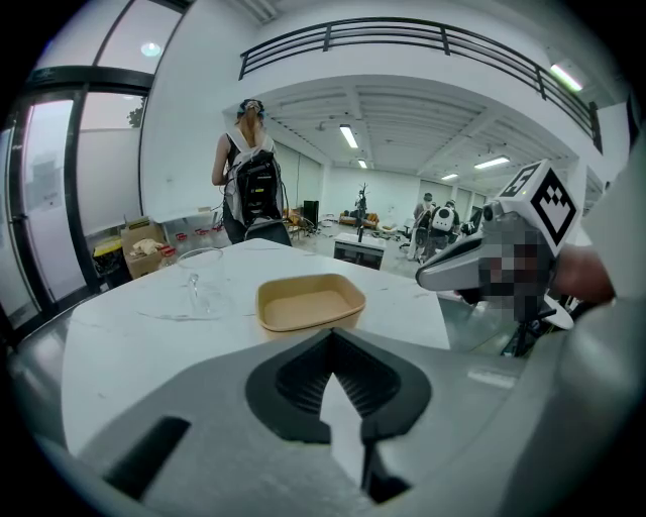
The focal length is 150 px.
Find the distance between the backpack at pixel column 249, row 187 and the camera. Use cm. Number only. 74.8
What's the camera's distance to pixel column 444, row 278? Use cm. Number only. 13.7
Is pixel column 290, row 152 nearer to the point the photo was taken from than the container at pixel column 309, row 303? No.
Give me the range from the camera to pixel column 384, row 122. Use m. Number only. 2.320
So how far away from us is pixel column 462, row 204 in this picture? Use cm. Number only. 435.1
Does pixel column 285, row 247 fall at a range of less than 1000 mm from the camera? Yes.
